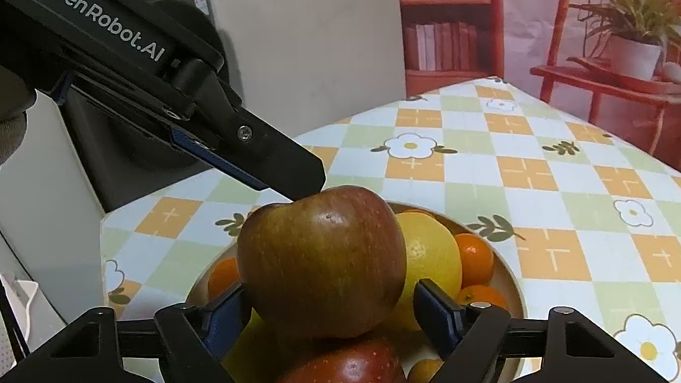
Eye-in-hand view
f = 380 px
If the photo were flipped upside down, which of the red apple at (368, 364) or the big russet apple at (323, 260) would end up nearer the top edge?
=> the red apple
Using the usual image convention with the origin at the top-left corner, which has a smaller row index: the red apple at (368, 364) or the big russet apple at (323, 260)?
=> the big russet apple
